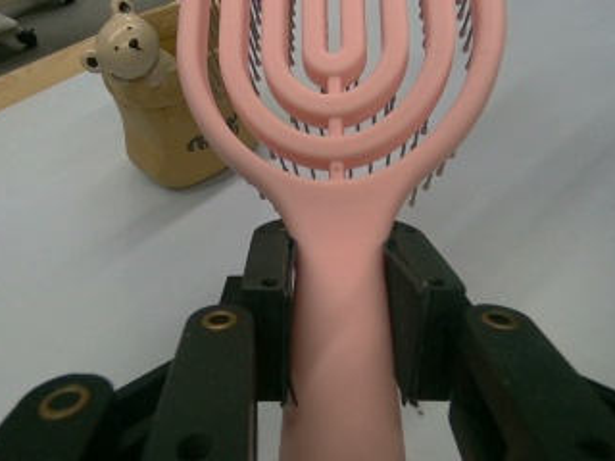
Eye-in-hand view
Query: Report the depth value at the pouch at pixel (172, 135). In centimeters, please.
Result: 22.1 centimeters
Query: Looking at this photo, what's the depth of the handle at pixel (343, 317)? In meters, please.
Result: 0.076 meters
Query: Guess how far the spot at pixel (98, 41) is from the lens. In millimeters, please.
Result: 177 millimeters
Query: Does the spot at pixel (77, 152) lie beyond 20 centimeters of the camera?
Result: yes
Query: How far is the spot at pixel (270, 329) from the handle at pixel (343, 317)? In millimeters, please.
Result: 15 millimeters
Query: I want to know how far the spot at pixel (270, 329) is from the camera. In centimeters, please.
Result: 6.7 centimeters
